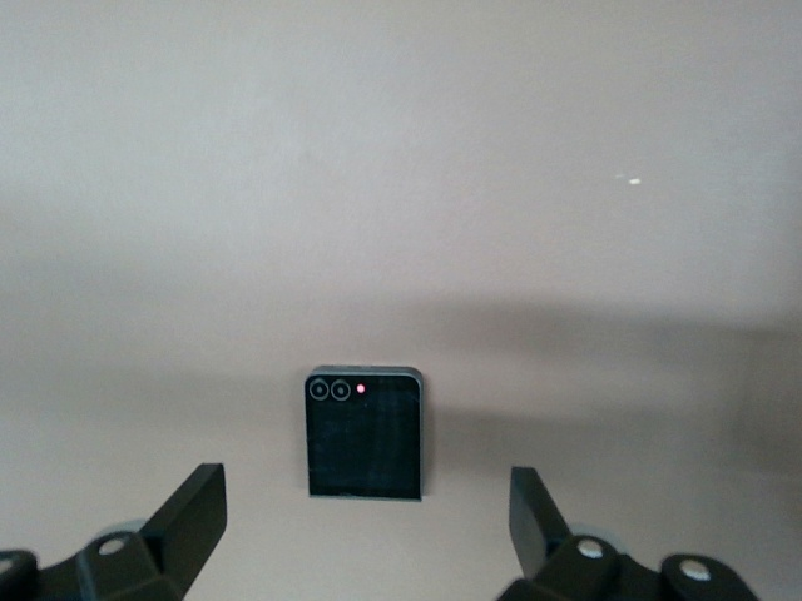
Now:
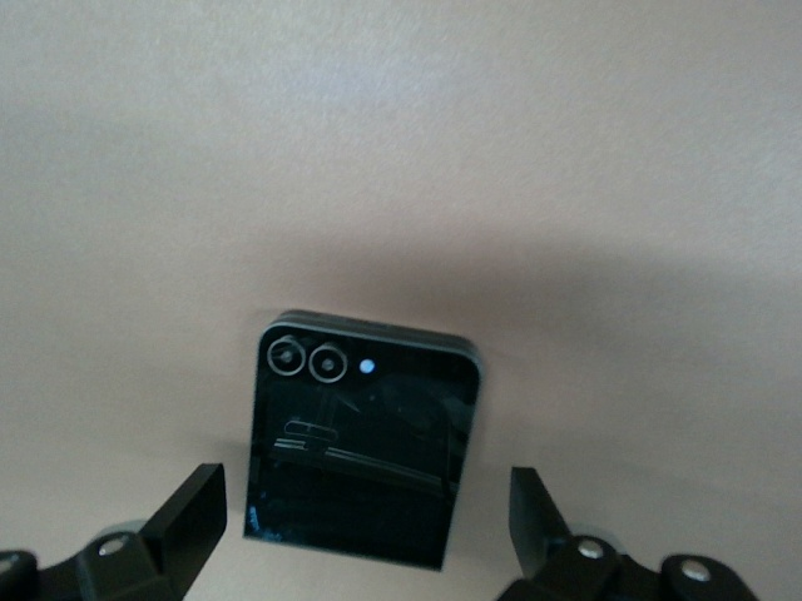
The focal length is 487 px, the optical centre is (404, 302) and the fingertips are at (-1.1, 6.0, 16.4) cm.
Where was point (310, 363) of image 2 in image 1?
[331, 391]
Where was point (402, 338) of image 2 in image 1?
[377, 371]
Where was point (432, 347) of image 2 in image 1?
[394, 374]
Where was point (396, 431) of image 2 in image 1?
[382, 420]
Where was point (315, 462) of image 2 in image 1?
[341, 443]
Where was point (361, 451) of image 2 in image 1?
[363, 435]
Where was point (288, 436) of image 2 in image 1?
[325, 432]
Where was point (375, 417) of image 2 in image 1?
[368, 415]
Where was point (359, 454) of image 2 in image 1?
[362, 437]
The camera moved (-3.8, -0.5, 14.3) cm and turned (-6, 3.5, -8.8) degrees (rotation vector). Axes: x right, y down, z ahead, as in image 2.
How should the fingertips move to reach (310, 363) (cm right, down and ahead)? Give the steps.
In image 1: (331, 391)
Lens distortion: small
With the camera's turn undone = (331, 391) rotated by (6, -3.5, 8.8) degrees = (293, 326)
Disparity in y = 326 - 363 = -37 px
Pixels from centre = 326 - 302 = 24 px
Depth = (focal length · move down - pixels from centre · move ahead) / disparity = (487 · (-0.5) - 24 · 14.3) / (-37) = (-243.5 - 343.2) / (-37) = -586.7 / (-37) = 15.9 cm
Right of the camera = (x - centre x) · depth / focal length = (310 - 404) · 15.9 / 487 = -3.1 cm
Down from the camera = (y - centre y) · depth / focal length = (363 - 302) · 15.9 / 487 = 2.0 cm
From the fingertips = (right, down, depth) - fingertips = (-3.1, 2.0, 15.9) - (-1.1, 6.0, 16.4) = (-2.0, -4.0, -0.5) cm
Between the fingers? no
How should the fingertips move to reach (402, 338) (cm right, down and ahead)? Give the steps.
In image 1: (377, 371)
Lens distortion: small
With the camera's turn undone = (377, 371) rotated by (6, -3.5, 8.8) degrees = (341, 313)
Disparity in x = 341 - 402 = -61 px
Pixels from centre = 341 - 404 = -63 px
Depth = (focal length · move right - pixels from centre · move ahead) / disparity = (487 · (-3.8) - (-63) · 14.3) / (-61) = (-1850.6 - (-900.9)) / (-61) = -949.7 / (-61) = 15.6 cm
Right of the camera = (x - centre x) · depth / focal length = (402 - 404) · 15.6 / 487 = -0.1 cm
Down from the camera = (y - centre y) · depth / focal length = (338 - 302) · 15.6 / 487 = 1.2 cm
From the fingertips = (right, down, depth) - fingertips = (-0.1, 1.2, 15.6) - (-1.1, 6.0, 16.4) = (1.0, -4.8, -0.8) cm
Between the fingers? no
